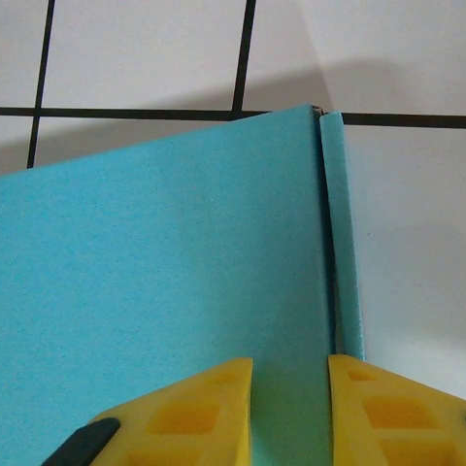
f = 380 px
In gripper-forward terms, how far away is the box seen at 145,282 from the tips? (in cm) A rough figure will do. 3 cm
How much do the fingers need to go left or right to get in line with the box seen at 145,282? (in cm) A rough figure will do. left: 4 cm
